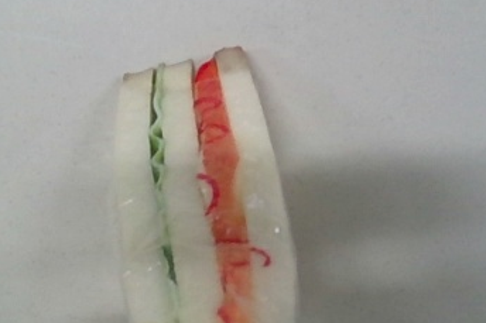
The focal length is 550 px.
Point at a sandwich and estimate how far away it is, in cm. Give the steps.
Pixel: (204, 284)
Opposite edges: (123, 289), (296, 274)
Size in pixels = √((296 - 123)² + (289 - 274)²) = 174 px
Actual size ≈ 4.7 cm
Distance = focal length × actual size / size in pixels = 550 × 4.7 / 174 = 14.9 cm
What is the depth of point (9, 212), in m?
0.213
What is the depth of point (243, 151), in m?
0.158
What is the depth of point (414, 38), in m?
0.210
